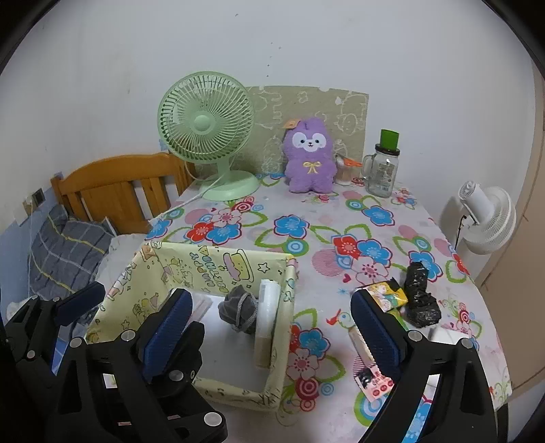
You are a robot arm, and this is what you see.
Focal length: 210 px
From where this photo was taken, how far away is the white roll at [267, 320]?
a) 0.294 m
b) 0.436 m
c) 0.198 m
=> c) 0.198 m
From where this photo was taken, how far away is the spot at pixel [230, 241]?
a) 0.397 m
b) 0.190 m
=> a) 0.397 m
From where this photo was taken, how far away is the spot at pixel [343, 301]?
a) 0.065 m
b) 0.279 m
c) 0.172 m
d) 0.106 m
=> b) 0.279 m
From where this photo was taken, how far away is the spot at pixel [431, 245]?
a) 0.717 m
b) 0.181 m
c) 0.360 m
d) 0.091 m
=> c) 0.360 m
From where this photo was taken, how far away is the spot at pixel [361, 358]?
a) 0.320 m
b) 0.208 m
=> b) 0.208 m
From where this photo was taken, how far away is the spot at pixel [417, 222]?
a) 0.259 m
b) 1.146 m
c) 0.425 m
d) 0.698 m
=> c) 0.425 m
